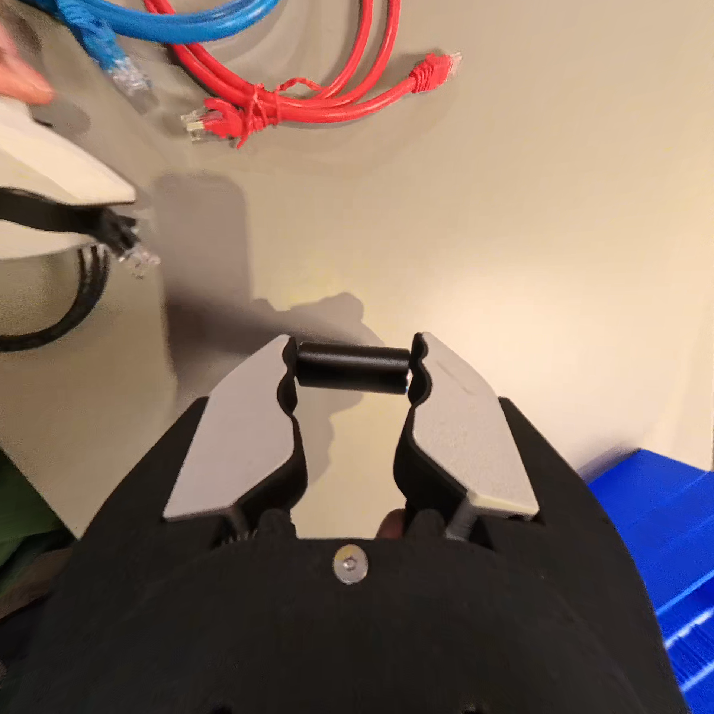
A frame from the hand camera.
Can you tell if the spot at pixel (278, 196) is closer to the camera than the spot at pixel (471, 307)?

yes

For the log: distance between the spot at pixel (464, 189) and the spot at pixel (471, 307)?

~3 in

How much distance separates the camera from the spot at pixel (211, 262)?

7 in, roughly.

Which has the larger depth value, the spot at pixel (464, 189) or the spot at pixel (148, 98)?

I'd go with the spot at pixel (464, 189).

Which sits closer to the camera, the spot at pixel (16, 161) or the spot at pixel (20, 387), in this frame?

Should be the spot at pixel (16, 161).

